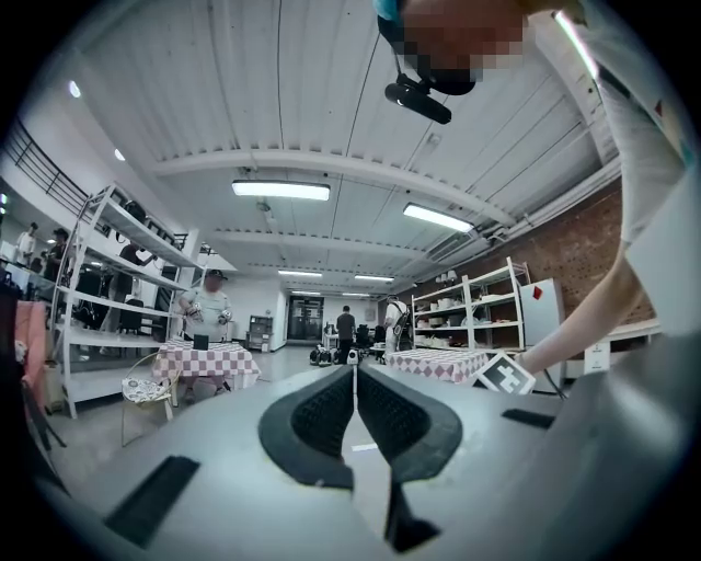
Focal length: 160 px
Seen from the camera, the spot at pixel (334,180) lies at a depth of 2.020 m.
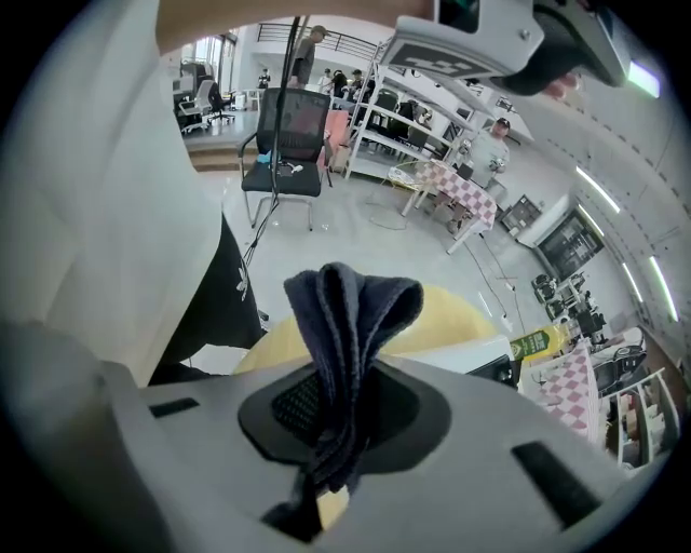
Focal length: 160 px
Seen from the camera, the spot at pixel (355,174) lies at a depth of 2.285 m.
